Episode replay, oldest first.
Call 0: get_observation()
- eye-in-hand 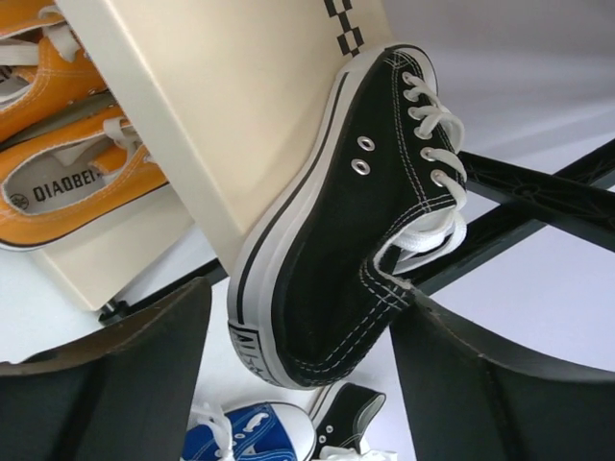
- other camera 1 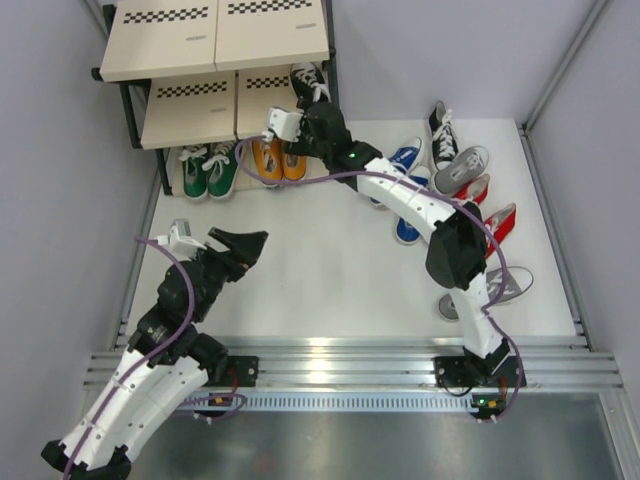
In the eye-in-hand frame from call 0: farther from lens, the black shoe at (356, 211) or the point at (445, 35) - The point at (445, 35).
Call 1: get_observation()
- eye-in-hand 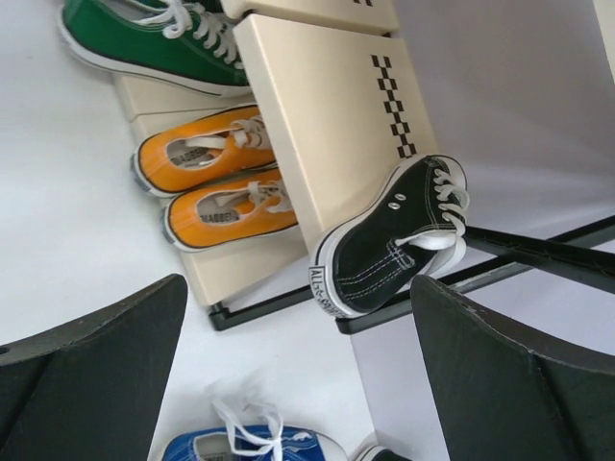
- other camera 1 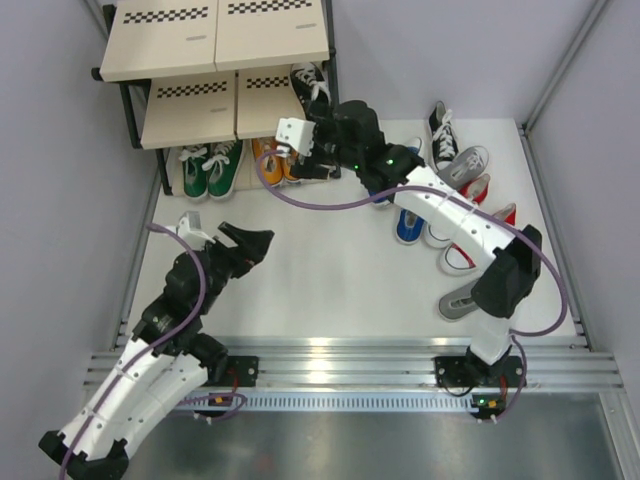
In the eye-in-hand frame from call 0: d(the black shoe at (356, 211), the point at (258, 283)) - 4.7 centimetres.
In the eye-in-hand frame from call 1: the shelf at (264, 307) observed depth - 44.4 centimetres.
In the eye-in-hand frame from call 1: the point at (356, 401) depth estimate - 61.0 centimetres.
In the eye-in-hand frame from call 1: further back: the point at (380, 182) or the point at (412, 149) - The point at (412, 149).
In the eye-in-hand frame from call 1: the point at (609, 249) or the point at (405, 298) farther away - The point at (609, 249).
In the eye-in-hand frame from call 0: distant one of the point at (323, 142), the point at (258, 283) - The point at (323, 142).
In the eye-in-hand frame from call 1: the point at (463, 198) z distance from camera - 32.5 centimetres.
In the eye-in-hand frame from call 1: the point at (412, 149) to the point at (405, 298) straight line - 18.7 centimetres.
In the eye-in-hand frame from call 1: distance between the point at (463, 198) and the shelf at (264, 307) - 25.0 centimetres.
